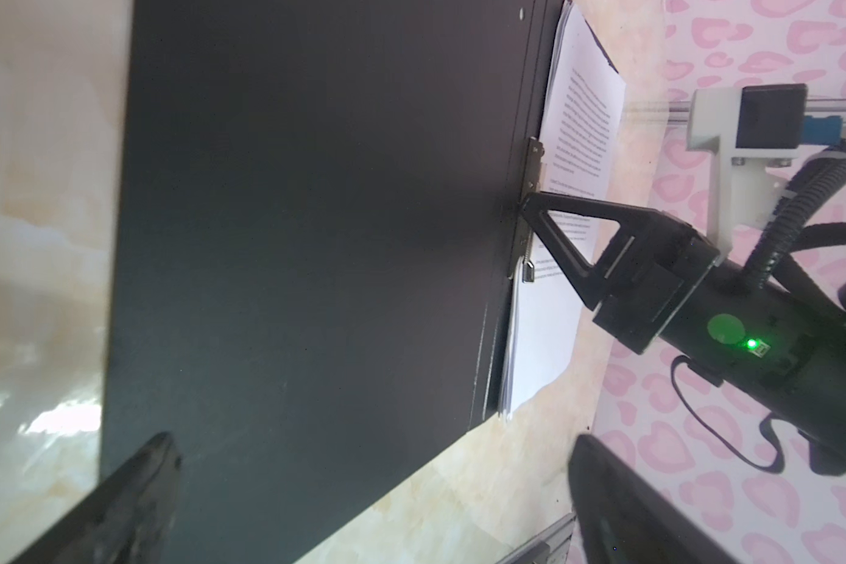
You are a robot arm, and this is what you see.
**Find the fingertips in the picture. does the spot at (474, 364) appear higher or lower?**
higher

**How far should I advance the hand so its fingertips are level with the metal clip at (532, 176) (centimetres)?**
about 22.3 cm

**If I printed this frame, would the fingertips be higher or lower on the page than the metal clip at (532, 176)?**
lower

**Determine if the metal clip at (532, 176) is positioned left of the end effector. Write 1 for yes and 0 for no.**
0

